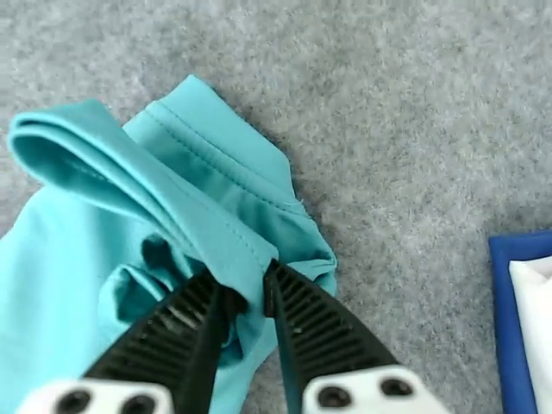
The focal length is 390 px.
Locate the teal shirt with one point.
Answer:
(104, 216)

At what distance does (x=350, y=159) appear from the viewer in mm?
190

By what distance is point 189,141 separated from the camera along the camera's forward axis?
0.556 ft

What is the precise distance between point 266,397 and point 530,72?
0.206 m

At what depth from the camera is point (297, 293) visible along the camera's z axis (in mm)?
106

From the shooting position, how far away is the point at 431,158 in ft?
0.632

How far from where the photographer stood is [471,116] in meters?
0.194

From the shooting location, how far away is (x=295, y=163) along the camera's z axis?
0.617ft

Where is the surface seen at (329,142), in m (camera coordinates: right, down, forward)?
(0.031, -0.029, 0.189)

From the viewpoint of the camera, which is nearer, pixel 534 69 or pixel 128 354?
pixel 128 354

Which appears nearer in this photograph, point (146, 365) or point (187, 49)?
point (146, 365)

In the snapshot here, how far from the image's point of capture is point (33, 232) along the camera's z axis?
0.164 meters

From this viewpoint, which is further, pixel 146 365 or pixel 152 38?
pixel 152 38

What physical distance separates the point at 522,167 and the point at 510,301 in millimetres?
66

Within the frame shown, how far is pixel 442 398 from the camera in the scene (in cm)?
19.0

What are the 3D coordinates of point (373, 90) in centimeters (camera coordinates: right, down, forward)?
(5.2, -5.4, 19.1)

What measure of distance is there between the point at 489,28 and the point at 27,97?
0.224m
